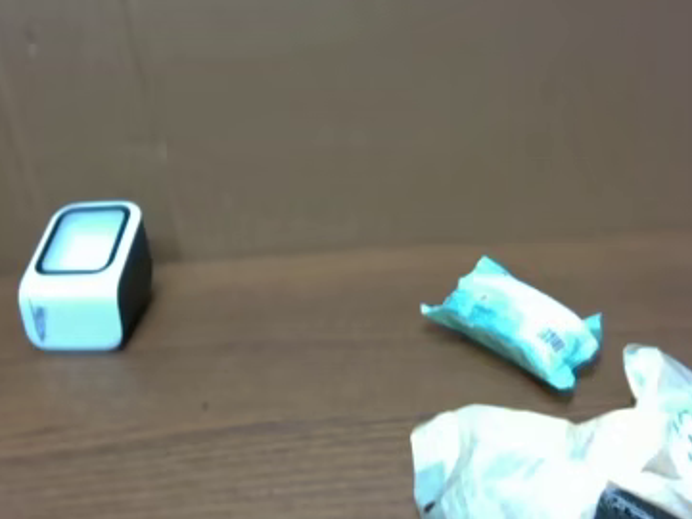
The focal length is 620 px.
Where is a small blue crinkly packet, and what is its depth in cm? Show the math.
Position in the image: (495, 307)
Edges: (459, 286), (590, 359)
Size in pixels = sqrt((590 - 459)**2 + (359 - 286)**2) = 150 px
Real size ~ 10.2 cm
Depth = focal length * real size / size in pixels = 620 * 10.2 / 150 = 42.2 cm
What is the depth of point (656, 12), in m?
0.516
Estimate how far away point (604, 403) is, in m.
0.403
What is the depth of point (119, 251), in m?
0.526
